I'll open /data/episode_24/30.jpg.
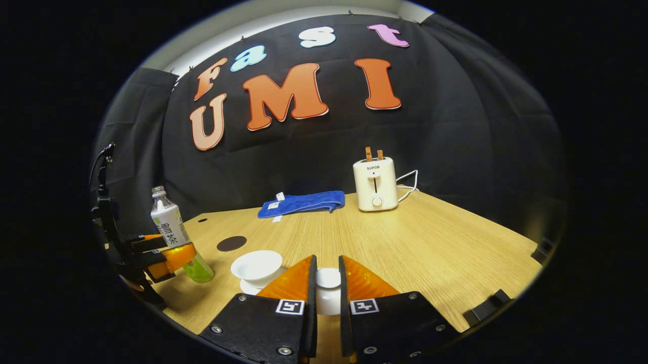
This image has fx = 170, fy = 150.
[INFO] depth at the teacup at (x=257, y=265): 20.5 centimeters
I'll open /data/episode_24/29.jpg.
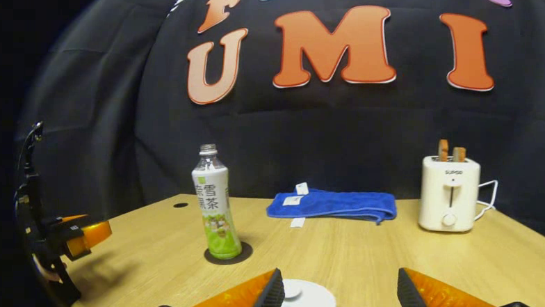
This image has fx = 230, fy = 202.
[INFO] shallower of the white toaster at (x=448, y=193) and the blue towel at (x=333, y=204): the white toaster
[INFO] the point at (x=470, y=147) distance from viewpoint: 47.1 centimeters
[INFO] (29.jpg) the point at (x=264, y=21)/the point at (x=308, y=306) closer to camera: the point at (x=308, y=306)
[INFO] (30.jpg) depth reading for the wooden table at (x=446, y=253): 19.7 centimeters
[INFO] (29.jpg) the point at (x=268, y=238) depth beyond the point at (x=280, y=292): 31.6 centimeters
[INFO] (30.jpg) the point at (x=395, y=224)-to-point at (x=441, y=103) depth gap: 14.2 centimeters
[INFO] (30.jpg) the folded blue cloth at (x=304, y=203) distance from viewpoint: 63.2 centimeters
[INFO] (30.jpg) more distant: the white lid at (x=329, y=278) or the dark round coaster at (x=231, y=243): the dark round coaster
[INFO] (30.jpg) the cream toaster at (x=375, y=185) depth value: 45.2 centimeters
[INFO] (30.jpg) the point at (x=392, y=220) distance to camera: 38.7 centimeters
